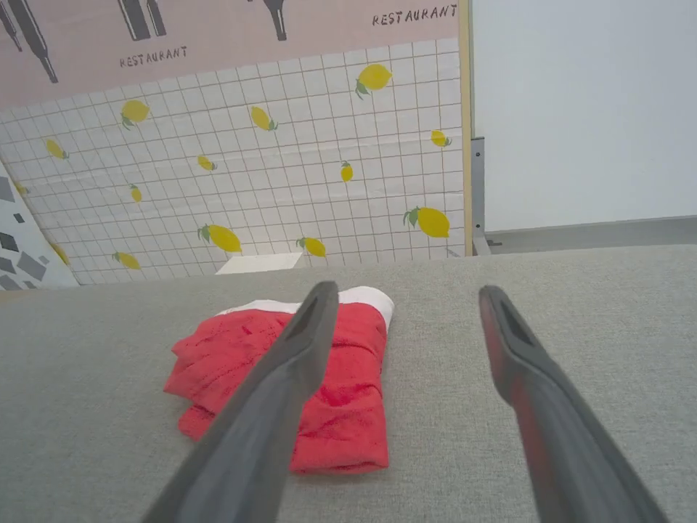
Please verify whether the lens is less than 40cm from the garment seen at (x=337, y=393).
yes
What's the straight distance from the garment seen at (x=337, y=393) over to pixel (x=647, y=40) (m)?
Close to 1.074m.
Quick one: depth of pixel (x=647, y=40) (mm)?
Roughly 747mm.
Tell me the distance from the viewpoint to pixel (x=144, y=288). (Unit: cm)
About 51.4cm from the camera.
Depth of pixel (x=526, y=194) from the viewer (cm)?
Looks like 98.9cm.
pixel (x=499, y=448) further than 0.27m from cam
no
